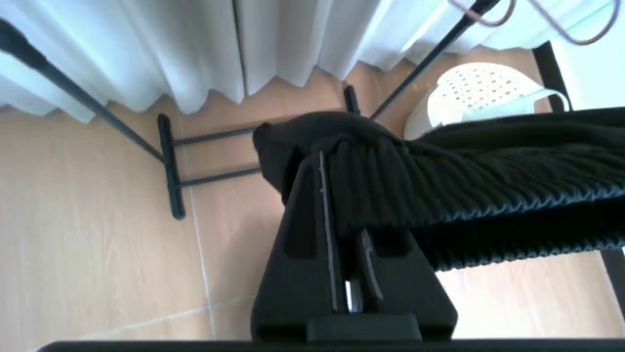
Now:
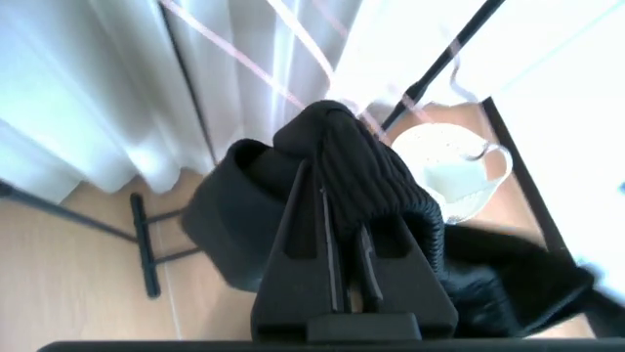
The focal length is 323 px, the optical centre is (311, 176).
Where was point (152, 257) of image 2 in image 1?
[178, 180]
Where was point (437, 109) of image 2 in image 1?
[486, 51]
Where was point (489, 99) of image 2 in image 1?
[547, 43]
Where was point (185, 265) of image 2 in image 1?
[210, 190]
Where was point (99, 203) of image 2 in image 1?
[126, 122]
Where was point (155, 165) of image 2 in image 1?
[186, 86]
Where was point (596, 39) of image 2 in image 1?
out of view
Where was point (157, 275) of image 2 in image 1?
[182, 197]
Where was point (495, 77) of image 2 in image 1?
[562, 16]
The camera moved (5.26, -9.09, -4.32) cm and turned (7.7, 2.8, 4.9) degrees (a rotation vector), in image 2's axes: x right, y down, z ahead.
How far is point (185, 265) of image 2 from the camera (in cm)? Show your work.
In image 1: (210, 190)
Lens distortion: small
Without the rotation = (210, 190) rotated by (-7.7, -2.8, -4.9) degrees = (194, 244)
Disparity in y = 244 - 265 = -21 px
Pixels from centre = 244 - 176 = 68 px
Depth = (focal length * move down - pixels from centre * move ahead) / disparity = (323 * (-9.09) - 68 * (-4.32)) / (-21) = (-2936.07 - (-293.76)) / (-21) = -2642.31 / (-21) = 125.8 cm
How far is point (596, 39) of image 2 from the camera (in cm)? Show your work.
In image 1: out of view, so can't triangulate
Depth: about 116.5 cm
